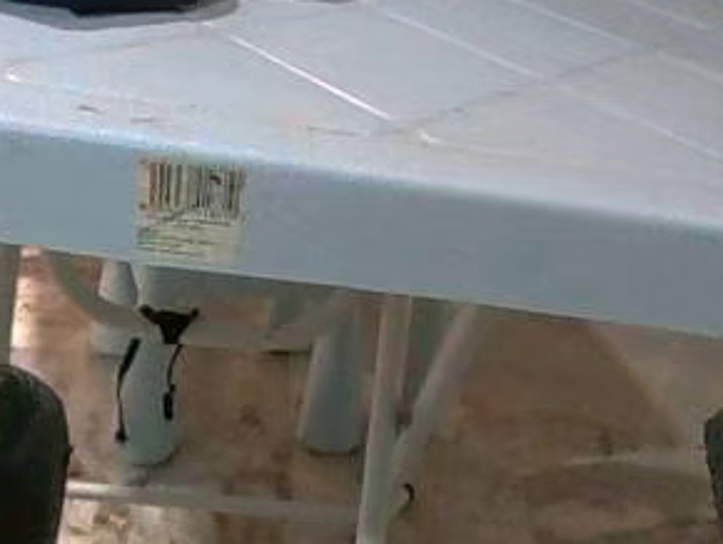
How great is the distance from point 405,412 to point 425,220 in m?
0.553

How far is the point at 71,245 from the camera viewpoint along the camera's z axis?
0.297 m

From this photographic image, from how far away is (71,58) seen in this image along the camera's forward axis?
336 millimetres

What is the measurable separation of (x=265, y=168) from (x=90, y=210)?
52 millimetres

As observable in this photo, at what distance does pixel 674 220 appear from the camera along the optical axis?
1.033 ft

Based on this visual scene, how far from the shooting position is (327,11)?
0.450 metres

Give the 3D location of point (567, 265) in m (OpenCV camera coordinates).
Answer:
(0.062, -0.002, 0.315)

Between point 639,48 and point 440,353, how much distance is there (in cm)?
31.1

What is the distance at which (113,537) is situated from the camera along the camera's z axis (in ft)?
3.613

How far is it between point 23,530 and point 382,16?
40.4 centimetres

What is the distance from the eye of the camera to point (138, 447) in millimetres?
1195

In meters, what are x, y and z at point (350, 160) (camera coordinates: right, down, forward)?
(-0.004, -0.032, 0.301)

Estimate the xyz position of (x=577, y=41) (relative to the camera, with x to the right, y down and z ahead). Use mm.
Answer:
(102, -110, 502)

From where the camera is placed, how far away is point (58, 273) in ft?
2.580

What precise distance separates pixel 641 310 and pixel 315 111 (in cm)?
12.3

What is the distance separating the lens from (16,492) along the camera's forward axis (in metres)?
0.083

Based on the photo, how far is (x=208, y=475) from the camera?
4.001ft
